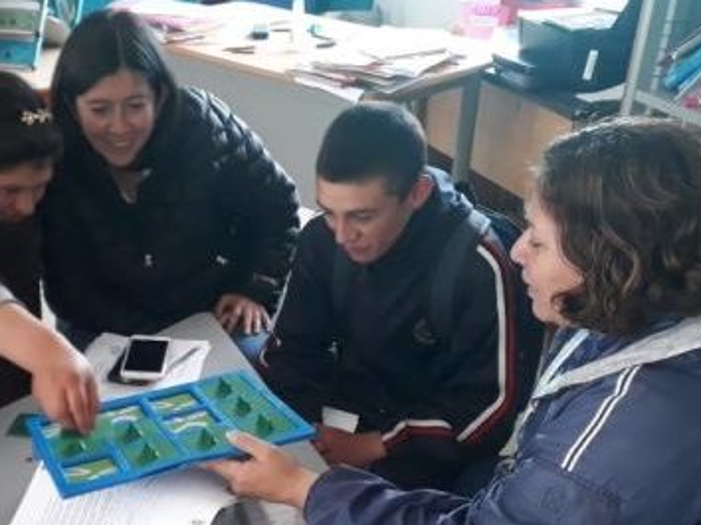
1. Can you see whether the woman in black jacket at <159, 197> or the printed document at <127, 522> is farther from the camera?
the woman in black jacket
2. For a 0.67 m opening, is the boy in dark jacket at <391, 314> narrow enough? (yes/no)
yes
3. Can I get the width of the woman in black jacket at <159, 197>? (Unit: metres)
0.48 m
